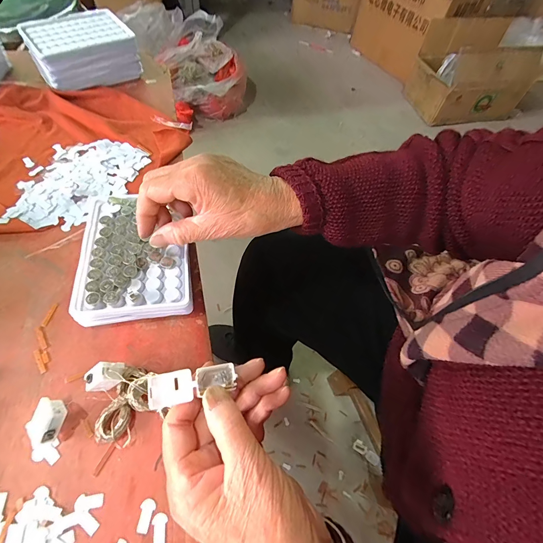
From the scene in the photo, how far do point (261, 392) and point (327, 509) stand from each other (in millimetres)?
620

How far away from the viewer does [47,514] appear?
0.684 ft

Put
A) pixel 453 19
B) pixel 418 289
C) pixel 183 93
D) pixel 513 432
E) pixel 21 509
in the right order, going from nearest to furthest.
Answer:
pixel 513 432 < pixel 21 509 < pixel 418 289 < pixel 183 93 < pixel 453 19

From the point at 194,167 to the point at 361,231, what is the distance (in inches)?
6.44

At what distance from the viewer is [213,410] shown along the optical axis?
0.630 ft

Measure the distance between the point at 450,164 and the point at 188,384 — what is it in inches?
11.51

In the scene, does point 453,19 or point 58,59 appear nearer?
point 58,59

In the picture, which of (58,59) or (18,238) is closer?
(18,238)

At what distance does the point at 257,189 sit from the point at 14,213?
26.4cm

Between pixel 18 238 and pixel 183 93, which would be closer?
pixel 18 238

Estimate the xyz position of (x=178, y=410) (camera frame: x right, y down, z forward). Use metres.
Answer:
(-0.061, 0.090, 0.206)

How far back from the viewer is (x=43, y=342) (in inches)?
10.24

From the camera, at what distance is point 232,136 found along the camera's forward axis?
3.989ft

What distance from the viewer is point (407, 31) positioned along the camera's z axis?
4.981 ft

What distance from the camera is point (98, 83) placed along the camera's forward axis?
0.437 meters

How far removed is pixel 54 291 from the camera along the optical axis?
0.932 feet

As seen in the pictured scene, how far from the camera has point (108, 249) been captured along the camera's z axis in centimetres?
27.8

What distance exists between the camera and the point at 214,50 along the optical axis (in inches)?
45.50

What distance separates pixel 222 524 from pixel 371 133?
1.340 metres

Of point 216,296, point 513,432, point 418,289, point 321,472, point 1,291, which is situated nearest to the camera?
point 513,432

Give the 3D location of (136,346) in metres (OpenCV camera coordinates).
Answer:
(-0.117, 0.064, 0.268)

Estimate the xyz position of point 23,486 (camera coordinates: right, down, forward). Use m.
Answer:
(-0.170, 0.146, 0.215)

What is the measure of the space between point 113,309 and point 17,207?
0.594ft
